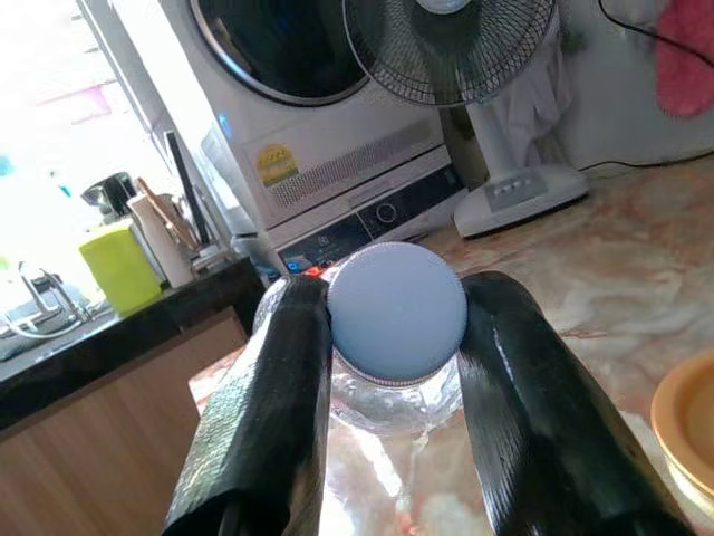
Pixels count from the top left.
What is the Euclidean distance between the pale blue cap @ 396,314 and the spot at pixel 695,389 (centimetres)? 20.3
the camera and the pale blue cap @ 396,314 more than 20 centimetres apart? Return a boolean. False
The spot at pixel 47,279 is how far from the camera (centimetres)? 129.8
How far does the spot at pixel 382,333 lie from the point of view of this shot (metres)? 0.089
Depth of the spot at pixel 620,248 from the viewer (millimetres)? 506
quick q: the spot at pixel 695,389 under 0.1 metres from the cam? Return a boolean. False
